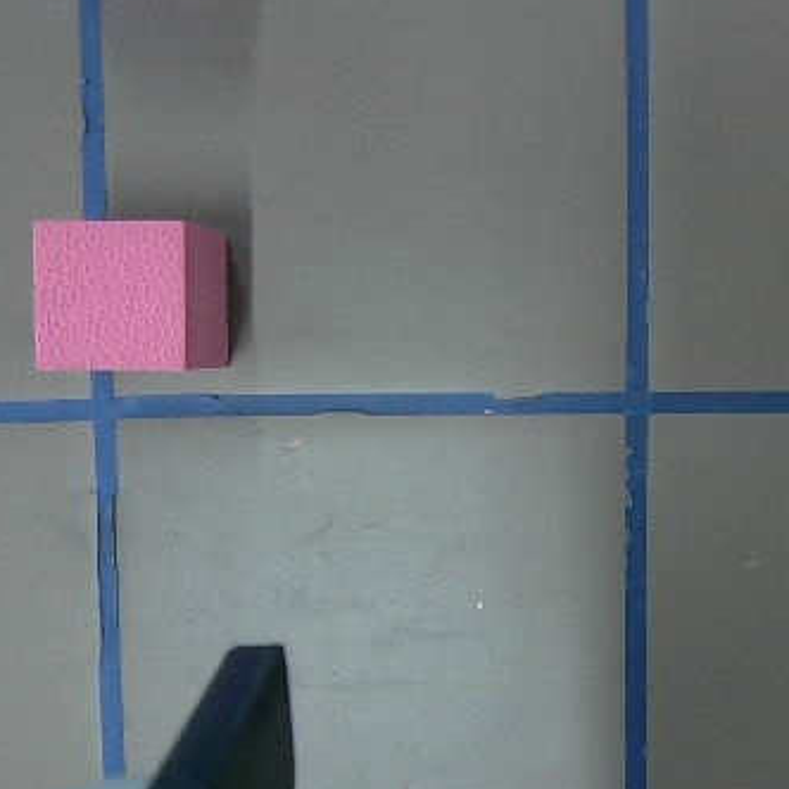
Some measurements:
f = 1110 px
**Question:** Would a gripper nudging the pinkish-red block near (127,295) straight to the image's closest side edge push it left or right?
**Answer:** left

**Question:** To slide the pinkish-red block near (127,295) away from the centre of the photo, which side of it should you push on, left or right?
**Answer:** right

